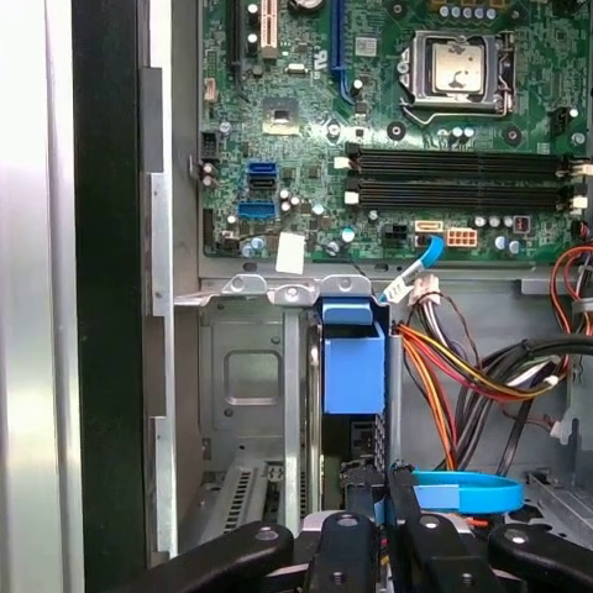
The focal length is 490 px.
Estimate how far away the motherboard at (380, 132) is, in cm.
31.4
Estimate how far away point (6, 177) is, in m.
0.310
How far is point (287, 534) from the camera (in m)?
0.105
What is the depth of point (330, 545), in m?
0.100
